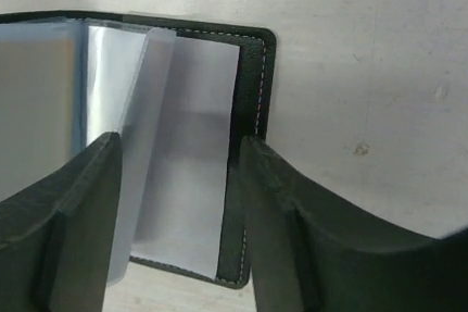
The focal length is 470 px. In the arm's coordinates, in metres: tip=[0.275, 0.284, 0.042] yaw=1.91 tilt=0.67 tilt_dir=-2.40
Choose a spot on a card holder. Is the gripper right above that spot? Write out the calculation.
Card holder: pixel (251, 38)
Where the gripper would land: (203, 115)
Error right in the image ≈ 0.016 m
Error up in the image ≈ 0.029 m
Image right, in the arm's axes = (cos(yaw), sin(yaw)) = (cos(1.91), sin(1.91)) = (-0.333, 0.943)
Image up, in the arm's axes = (-sin(yaw), cos(yaw)) = (-0.943, -0.333)
Move = error right * image right + error up * image up = 0.016 * (-0.333, 0.943) + 0.029 * (-0.943, -0.333) = (-0.033, 0.005) m
Target = tip + move = (0.275, 0.284) + (-0.033, 0.005) = (0.242, 0.289) m
Length of the move = sqrt((-0.033)^2 + 0.005^2) = 0.033 m
Lined up (within 0.02 m)? 0.033 >= 0.02, so no
